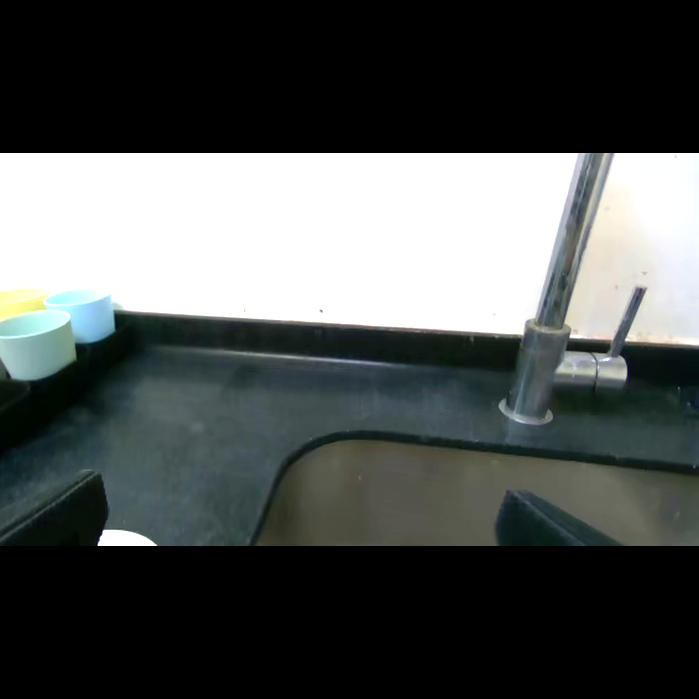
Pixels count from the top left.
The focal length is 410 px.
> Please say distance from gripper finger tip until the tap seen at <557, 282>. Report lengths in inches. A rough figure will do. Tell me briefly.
Approximately 13 in.
